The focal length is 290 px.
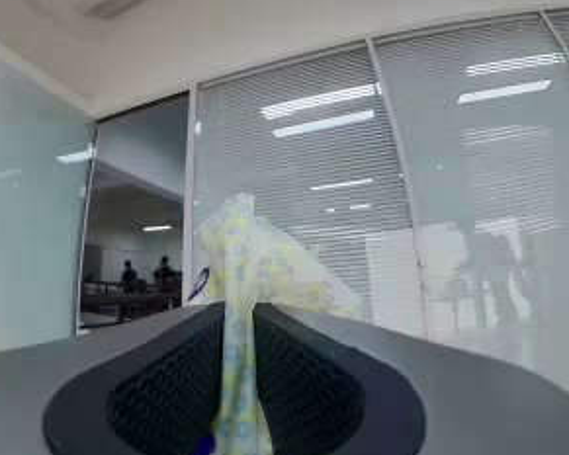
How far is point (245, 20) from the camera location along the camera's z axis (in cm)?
165.5

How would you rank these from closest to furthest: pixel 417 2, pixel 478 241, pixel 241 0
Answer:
pixel 478 241
pixel 417 2
pixel 241 0

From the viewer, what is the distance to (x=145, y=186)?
172.8 centimetres

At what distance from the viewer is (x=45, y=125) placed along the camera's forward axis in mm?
1475

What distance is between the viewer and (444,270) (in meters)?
1.21

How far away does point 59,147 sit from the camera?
62.73 inches

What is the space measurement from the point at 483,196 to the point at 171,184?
5.353ft

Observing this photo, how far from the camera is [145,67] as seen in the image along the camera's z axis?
182.4cm

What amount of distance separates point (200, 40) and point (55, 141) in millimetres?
1251

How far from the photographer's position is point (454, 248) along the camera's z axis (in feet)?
3.98

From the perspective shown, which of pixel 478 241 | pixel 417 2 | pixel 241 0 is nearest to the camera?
pixel 478 241

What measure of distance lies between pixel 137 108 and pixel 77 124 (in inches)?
18.83

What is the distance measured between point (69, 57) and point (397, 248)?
10.047 ft

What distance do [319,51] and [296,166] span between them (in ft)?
2.32

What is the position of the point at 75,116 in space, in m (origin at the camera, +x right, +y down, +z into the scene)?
(-1.506, -0.742, 1.693)

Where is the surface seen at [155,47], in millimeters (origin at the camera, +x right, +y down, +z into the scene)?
(-984, -1356, 1836)

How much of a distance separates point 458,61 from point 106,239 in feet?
7.68

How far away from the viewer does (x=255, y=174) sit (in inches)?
59.58

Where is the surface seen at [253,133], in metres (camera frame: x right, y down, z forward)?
(-0.167, -0.510, 1.550)

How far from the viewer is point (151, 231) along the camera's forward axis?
168.1cm

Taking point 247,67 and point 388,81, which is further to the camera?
point 247,67

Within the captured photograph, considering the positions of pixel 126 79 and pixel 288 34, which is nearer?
pixel 288 34
